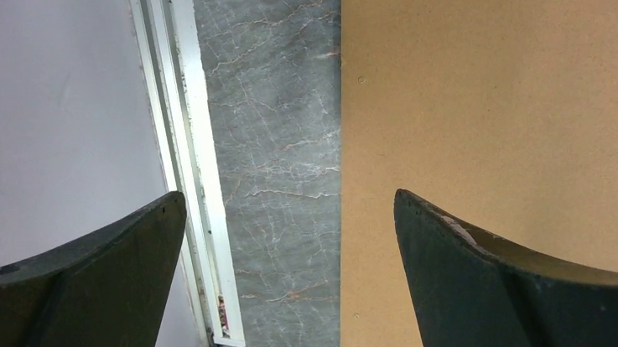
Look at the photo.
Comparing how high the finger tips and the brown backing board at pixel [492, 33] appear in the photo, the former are lower.
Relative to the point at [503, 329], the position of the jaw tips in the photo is higher.
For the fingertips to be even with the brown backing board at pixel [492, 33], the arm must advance 4 in.
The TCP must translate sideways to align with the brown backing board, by 5 in to the right.
